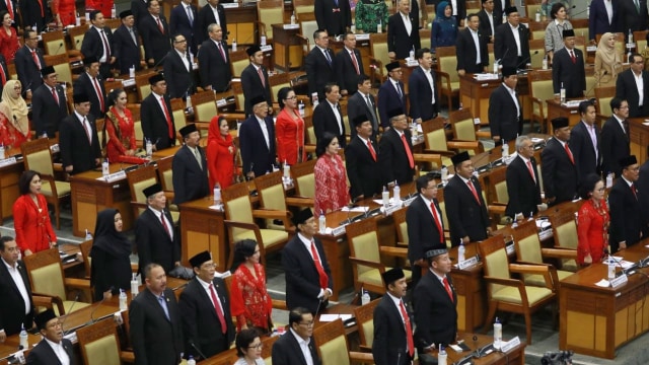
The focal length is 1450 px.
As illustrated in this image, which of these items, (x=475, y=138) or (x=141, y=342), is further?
(x=475, y=138)

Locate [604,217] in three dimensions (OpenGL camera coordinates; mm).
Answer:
(2716, -339, -14070)

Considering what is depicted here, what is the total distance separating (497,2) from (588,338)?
9640 millimetres

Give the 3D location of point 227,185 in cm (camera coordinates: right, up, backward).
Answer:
(-106, -3, -1585)

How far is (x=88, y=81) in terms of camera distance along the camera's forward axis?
59.6 ft

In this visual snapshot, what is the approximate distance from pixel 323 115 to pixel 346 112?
982 mm

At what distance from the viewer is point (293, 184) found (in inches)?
627

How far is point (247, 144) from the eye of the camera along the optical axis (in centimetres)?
1639

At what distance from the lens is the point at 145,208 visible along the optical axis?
1534 centimetres

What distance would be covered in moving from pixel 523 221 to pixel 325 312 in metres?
2.95

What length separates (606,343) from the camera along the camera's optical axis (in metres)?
13.4

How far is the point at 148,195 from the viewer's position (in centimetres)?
1374

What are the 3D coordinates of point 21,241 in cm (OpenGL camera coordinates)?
(-297, -58, -1427)

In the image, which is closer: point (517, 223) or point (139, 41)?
point (517, 223)

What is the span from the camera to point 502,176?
16.2 m

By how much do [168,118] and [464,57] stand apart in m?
4.83

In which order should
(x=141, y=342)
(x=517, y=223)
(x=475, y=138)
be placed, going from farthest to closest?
(x=475, y=138) > (x=517, y=223) > (x=141, y=342)

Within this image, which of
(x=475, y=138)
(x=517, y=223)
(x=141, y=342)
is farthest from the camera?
(x=475, y=138)

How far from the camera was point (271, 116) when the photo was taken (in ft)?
57.4

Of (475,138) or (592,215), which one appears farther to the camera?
(475,138)

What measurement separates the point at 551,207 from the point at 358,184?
82.2 inches

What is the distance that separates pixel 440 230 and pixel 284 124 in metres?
3.05

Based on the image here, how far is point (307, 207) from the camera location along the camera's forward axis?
610 inches
